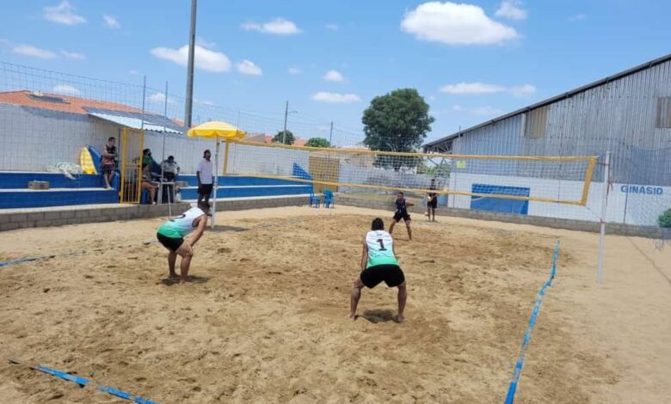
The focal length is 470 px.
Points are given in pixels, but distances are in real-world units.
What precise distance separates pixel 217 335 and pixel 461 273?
4600 millimetres

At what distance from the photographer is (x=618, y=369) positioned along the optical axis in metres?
4.29

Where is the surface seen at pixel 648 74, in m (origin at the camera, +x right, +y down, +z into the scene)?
(12.54, -5.12, 19.03)

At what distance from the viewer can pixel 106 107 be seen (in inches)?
542

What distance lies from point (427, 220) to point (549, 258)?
20.6ft

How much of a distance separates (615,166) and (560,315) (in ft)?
46.7

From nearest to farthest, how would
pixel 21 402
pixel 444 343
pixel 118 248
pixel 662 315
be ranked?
pixel 21 402 < pixel 444 343 < pixel 662 315 < pixel 118 248

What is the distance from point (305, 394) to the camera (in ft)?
11.5

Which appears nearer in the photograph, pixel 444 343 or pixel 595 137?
pixel 444 343

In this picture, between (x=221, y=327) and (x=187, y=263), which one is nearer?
(x=221, y=327)

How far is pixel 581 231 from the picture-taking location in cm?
1568

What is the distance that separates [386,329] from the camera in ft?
16.1

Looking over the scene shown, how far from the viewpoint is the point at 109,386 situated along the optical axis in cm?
346

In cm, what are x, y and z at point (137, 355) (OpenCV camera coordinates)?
(-166, 129, 397)

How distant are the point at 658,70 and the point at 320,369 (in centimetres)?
2082

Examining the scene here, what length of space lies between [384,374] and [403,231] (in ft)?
29.1

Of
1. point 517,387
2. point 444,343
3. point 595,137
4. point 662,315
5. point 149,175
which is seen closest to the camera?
point 517,387

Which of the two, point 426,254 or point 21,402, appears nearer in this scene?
point 21,402

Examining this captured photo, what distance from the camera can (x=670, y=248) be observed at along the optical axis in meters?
12.5

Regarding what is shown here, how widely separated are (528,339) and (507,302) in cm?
148

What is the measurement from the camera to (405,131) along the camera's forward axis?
118 feet

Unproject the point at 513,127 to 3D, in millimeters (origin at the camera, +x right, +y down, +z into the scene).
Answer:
(8010, -3355, 21391)

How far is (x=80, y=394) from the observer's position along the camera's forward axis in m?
3.32
